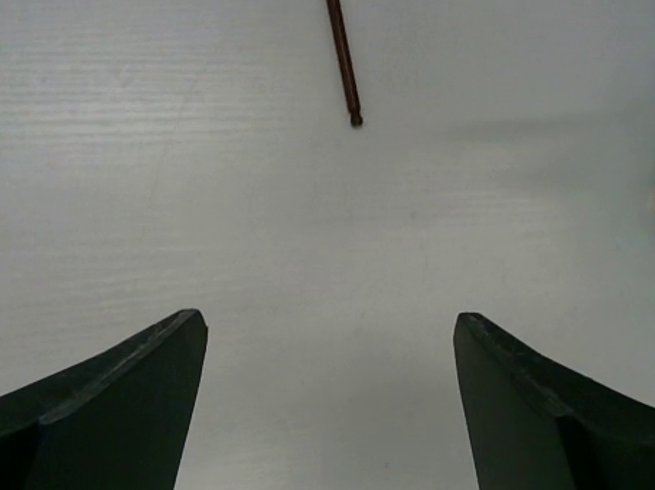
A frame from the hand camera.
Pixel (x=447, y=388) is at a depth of 0.271 m.
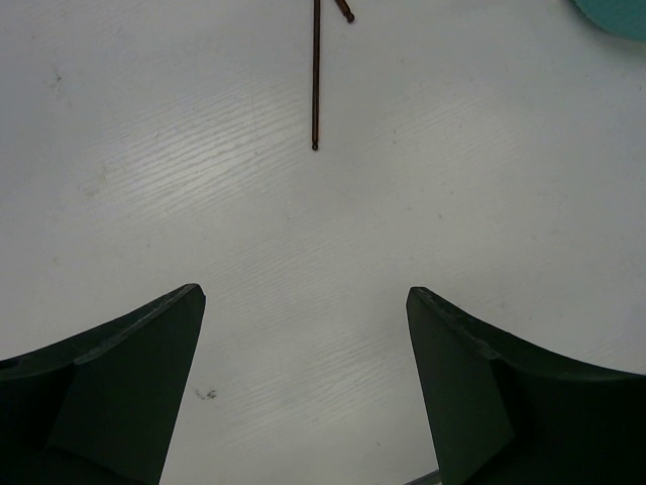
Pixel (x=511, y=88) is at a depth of 0.301 m.
